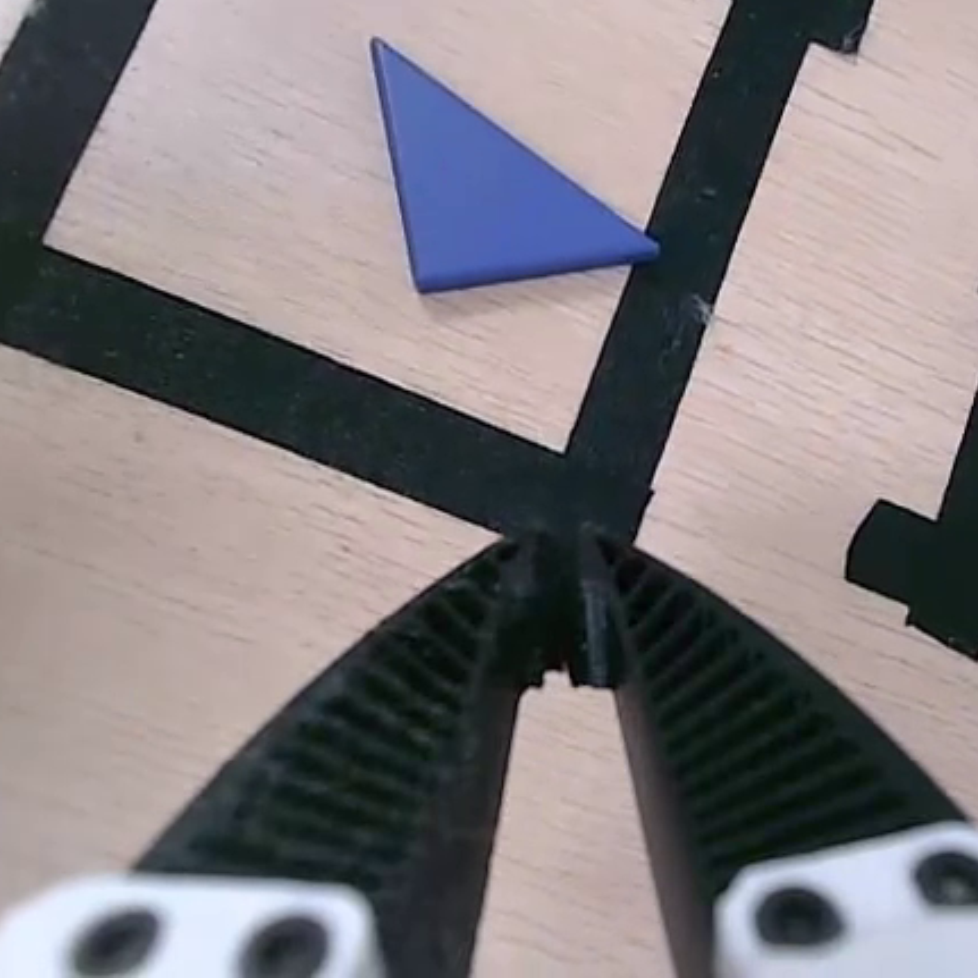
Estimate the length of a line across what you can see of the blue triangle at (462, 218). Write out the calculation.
Actual size ≈ 3.4 cm
Endpoints: (414, 285), (520, 141)
Size in the image = sqrt((520 - 414)^2 + (285 - 141)^2) = 179 px
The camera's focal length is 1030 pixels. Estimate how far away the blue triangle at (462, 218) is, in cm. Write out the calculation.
Distance = focal length * actual size / size in the image = 1030 * 3.4 / 179 = 19.6 cm
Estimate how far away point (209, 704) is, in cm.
18.1
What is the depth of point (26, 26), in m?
0.185
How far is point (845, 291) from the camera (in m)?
0.216
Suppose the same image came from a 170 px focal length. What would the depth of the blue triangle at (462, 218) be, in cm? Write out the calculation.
Distance = focal length * actual size / size in the image = 170 * 3.4 / 179 = 3.2 cm
